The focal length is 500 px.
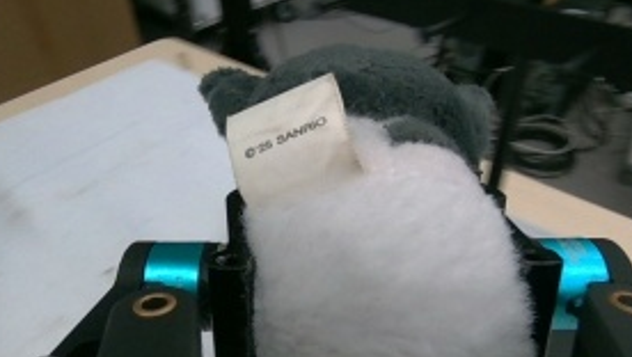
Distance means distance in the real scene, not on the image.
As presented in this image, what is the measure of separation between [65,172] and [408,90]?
0.46 metres

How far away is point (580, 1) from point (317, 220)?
1870 millimetres

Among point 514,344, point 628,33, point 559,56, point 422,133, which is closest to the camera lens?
point 514,344

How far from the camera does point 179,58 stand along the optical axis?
2.361 feet

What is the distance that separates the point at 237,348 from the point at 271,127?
0.04 meters

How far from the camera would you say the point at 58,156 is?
503mm

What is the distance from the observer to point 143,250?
8.7 centimetres

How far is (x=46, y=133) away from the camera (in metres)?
0.54

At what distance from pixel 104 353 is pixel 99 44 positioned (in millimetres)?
2095

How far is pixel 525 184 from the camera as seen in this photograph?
0.46 metres

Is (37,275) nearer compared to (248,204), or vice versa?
(248,204)

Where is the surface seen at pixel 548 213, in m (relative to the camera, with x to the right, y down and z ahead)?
(0.198, 0.031, 0.426)

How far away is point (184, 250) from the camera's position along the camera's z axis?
3.42 inches

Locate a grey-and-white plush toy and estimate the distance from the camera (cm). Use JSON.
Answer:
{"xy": [385, 259], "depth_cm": 7.1}

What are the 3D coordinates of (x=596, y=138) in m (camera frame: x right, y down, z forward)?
(0.902, -0.128, 1.614)

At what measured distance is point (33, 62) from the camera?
70.41 inches

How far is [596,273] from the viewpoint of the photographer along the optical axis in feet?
0.27

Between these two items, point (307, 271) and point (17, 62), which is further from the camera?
point (17, 62)
